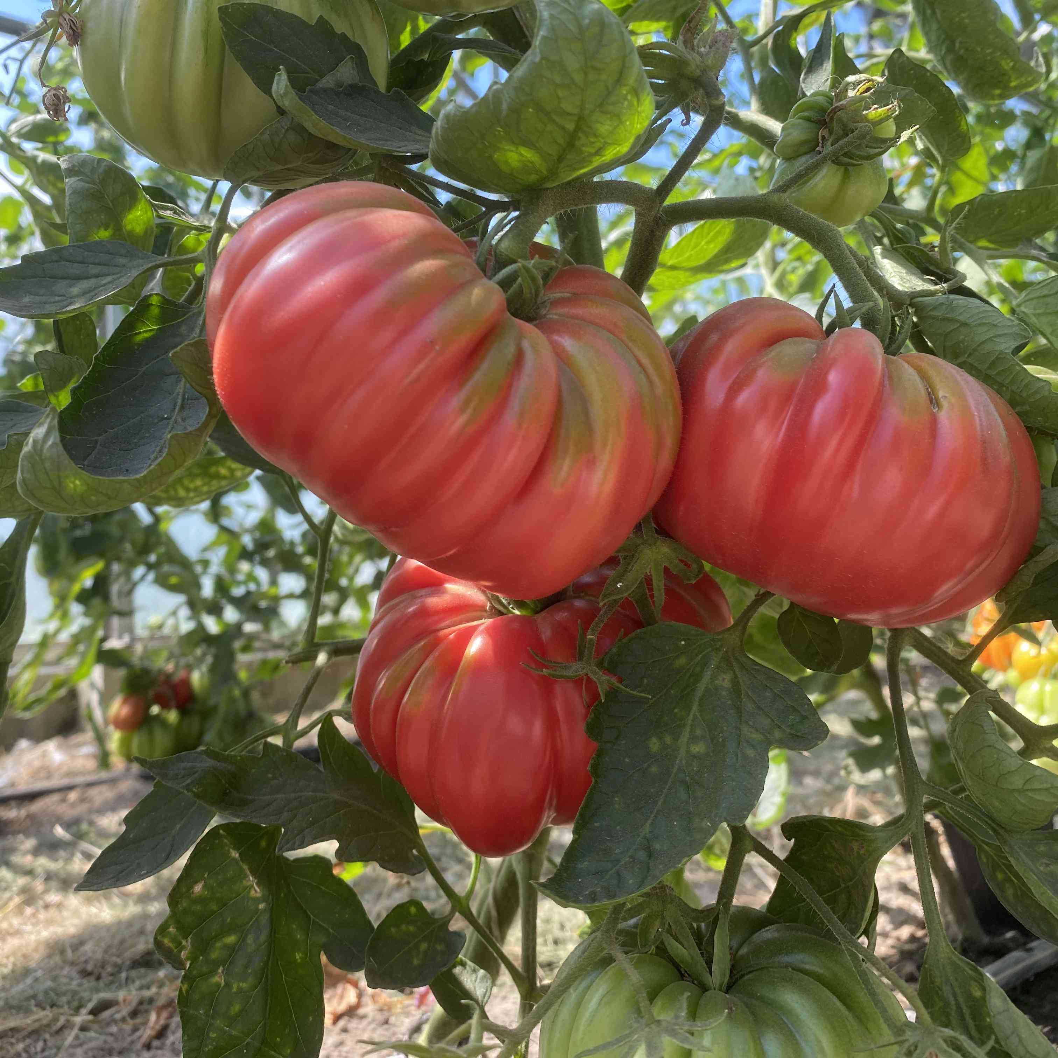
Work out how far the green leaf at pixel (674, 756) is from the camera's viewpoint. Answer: Approximately 13.8 inches.
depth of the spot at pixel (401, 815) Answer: Approximately 18.2 inches.
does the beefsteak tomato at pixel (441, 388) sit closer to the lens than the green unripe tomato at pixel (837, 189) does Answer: Yes.
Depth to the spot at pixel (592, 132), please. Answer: Approximately 13.1 inches.
